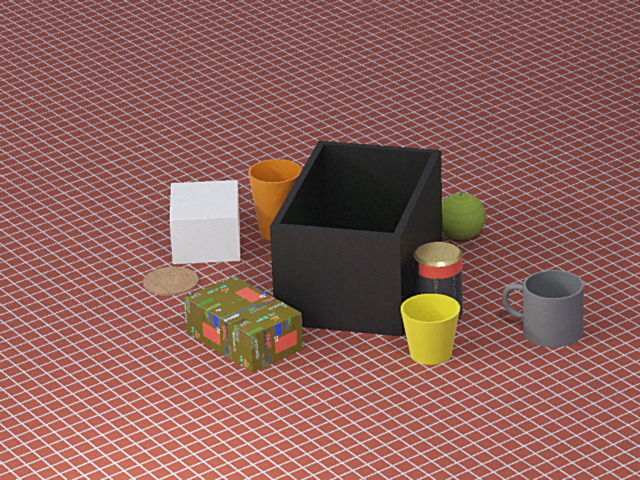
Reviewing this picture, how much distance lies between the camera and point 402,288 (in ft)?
12.823

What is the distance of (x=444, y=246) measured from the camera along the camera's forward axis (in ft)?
12.975

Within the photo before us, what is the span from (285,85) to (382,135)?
28.3 cm

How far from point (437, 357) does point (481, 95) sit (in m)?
0.950

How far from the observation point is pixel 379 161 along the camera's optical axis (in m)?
4.137

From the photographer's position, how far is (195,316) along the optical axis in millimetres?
3932

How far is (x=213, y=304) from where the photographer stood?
3915 millimetres

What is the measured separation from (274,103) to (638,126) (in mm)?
656

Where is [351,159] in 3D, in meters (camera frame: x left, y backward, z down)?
(-0.050, -4.148, -0.128)

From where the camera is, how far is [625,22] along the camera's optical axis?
4958 millimetres

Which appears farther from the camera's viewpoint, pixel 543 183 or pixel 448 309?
pixel 543 183

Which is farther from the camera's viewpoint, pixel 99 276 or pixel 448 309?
pixel 99 276

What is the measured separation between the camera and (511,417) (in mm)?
3723

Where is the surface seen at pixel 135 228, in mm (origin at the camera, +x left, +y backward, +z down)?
(304, -4282, -19)

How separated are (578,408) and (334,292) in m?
0.431

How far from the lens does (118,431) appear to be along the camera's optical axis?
3.729 m

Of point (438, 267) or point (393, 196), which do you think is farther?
point (393, 196)
